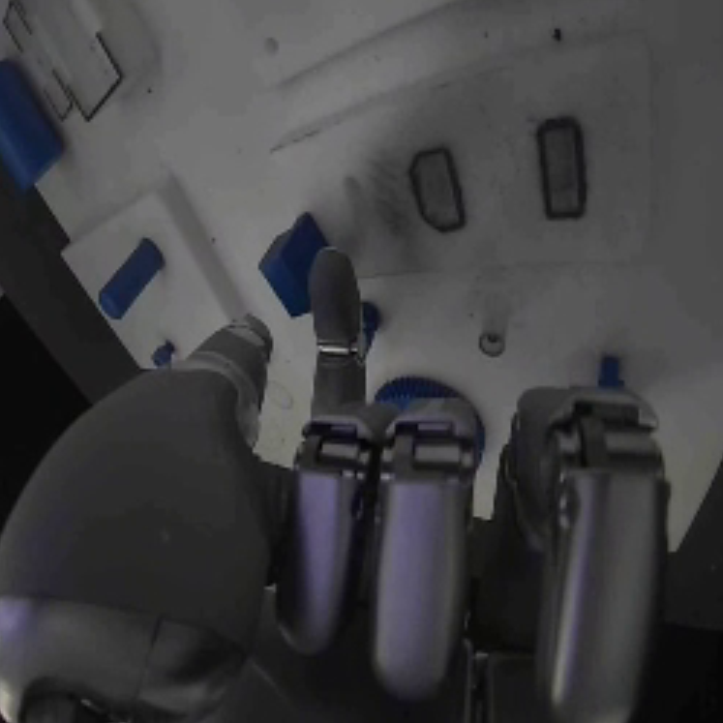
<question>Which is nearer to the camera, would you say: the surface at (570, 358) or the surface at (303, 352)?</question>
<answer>surface at (570, 358)</answer>
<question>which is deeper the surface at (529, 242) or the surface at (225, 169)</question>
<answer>surface at (225, 169)</answer>
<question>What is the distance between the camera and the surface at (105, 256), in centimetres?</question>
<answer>21.5</answer>
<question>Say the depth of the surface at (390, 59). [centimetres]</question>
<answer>10.7</answer>
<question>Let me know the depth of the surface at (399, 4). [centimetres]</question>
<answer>9.0</answer>
